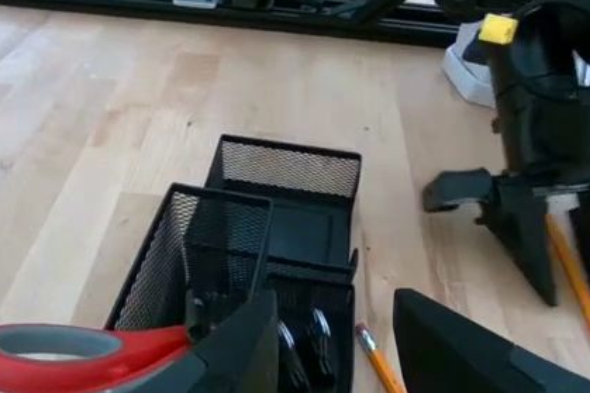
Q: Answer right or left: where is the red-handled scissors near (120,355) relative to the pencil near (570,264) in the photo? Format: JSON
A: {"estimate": "left"}
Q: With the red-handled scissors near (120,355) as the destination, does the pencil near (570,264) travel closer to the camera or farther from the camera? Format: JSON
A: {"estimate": "closer"}
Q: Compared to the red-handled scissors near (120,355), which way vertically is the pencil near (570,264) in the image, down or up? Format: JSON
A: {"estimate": "up"}
